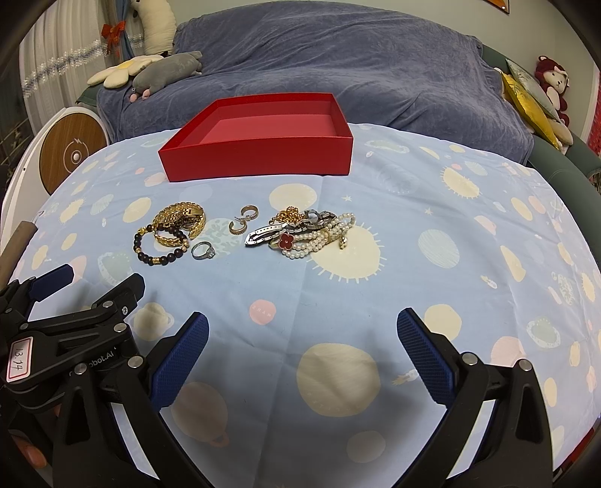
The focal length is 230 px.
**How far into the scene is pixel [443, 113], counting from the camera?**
66.8 centimetres

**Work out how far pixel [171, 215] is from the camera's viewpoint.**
21.2 centimetres

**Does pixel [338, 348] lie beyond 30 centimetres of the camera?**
no

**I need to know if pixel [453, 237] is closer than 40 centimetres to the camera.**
yes

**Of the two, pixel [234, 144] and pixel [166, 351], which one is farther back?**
pixel [234, 144]

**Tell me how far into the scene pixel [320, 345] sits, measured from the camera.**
14.2 centimetres

